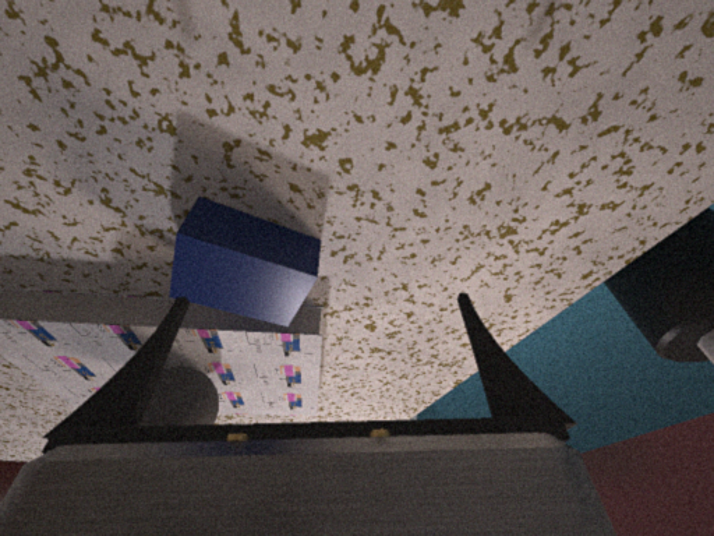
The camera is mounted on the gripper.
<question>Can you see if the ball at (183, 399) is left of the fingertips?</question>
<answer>yep</answer>
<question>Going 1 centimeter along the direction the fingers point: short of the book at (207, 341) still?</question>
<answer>yep</answer>
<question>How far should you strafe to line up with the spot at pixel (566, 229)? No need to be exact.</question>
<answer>right by 13 centimeters</answer>
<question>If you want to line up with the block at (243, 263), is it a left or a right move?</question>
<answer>left</answer>
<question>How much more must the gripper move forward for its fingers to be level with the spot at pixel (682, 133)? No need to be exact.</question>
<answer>5 centimeters</answer>
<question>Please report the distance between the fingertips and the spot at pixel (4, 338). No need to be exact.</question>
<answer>22 centimeters</answer>
